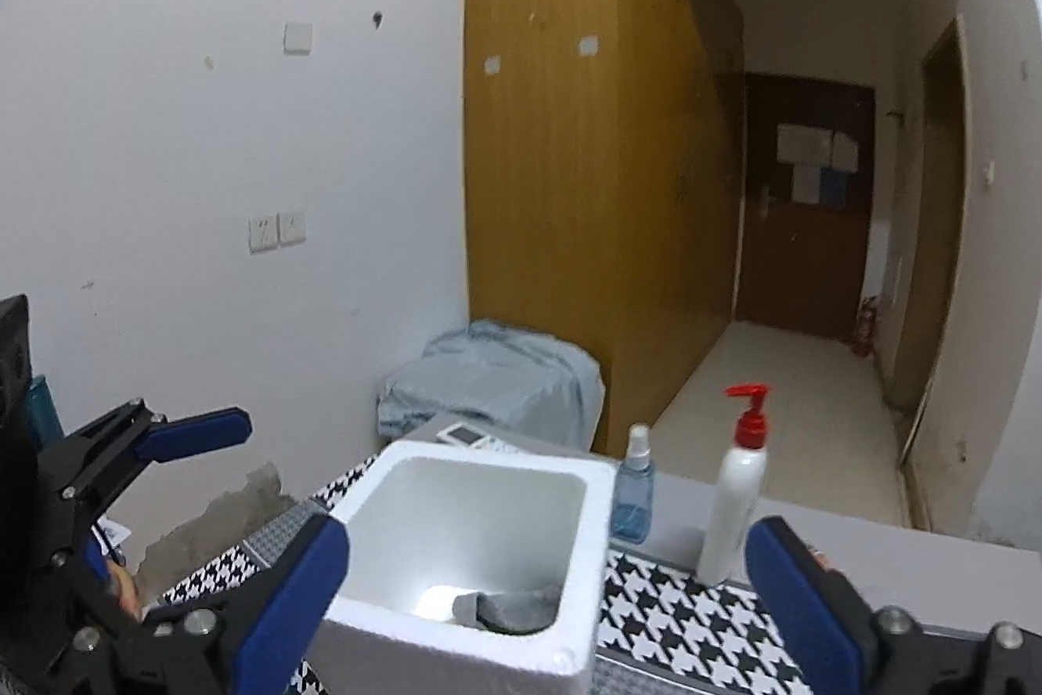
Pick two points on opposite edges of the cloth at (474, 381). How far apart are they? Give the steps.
Actual size ≈ 70.5 cm
Opposite edges: (389, 376), (605, 389)
Size in pixels = sqrt((605 - 389)^2 + (389 - 376)^2) = 216 px
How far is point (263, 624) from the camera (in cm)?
6.8
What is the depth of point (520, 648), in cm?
19.7
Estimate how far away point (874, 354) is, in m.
2.944
